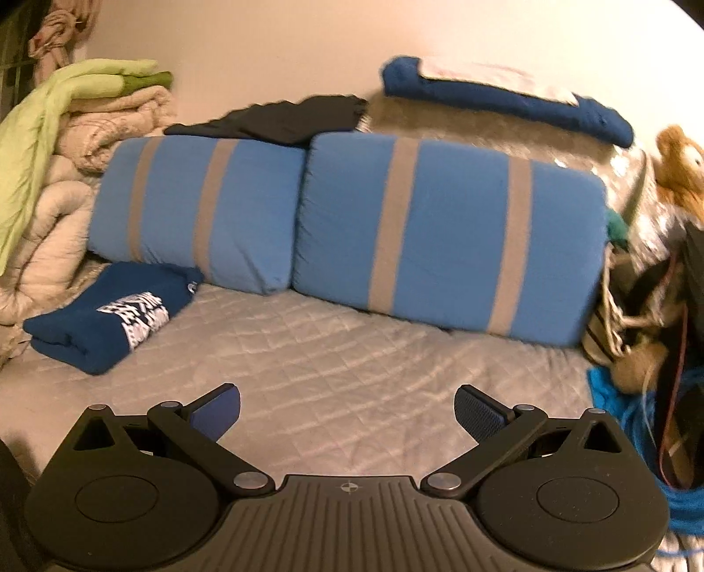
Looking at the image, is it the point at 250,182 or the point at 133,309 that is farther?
the point at 250,182

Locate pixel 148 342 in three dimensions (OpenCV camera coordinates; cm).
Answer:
(-34.2, 5.8, 48.9)

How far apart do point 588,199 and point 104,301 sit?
0.884 m

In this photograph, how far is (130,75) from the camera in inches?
24.49

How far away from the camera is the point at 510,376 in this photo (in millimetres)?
448

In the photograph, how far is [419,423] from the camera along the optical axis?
1.307 ft

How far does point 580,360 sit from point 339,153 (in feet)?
1.869

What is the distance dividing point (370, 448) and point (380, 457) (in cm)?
1.9

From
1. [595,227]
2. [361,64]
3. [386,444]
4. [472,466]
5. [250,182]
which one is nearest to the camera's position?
[472,466]

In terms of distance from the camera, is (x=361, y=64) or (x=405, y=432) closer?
(x=405, y=432)

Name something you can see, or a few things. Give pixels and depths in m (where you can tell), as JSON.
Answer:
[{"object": "plush toy", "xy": [680, 167]}, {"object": "black garment", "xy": [282, 119], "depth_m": 0.607}, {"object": "dark blue shirt", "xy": [106, 313], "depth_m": 0.424}]

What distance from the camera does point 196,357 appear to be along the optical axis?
1.539 ft

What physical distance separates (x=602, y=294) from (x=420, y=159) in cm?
40.9

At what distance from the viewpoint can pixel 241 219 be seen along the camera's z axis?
60.2 centimetres

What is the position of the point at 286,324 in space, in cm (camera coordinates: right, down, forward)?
(-10.9, 2.7, 56.9)

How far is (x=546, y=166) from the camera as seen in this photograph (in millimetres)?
469

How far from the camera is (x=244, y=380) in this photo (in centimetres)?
45.1

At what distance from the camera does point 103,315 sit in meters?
0.415
